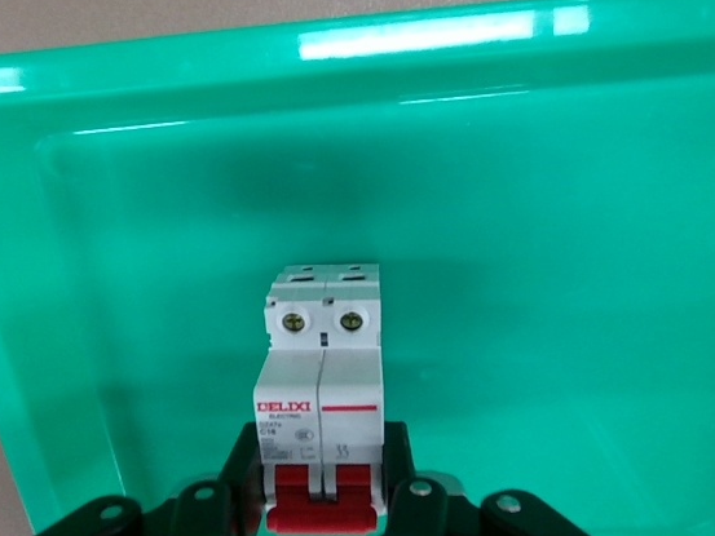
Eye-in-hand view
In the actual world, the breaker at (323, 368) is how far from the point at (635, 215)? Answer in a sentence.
They're about 124 mm apart.

